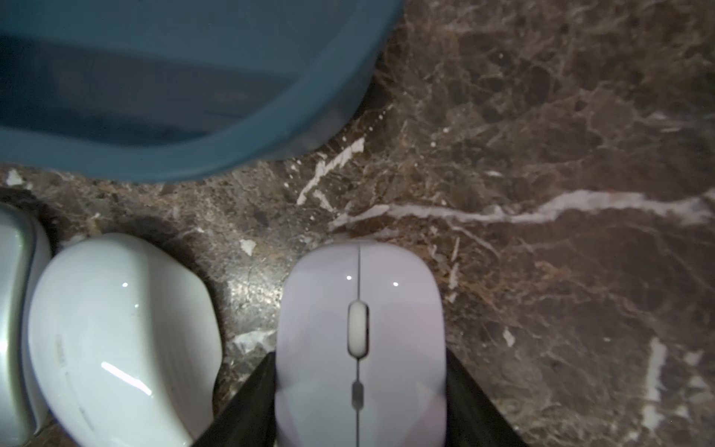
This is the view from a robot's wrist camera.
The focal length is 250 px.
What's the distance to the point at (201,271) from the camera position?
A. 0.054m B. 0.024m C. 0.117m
C.
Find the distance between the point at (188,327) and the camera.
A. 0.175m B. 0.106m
B.
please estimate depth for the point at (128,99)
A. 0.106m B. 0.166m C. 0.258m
A.
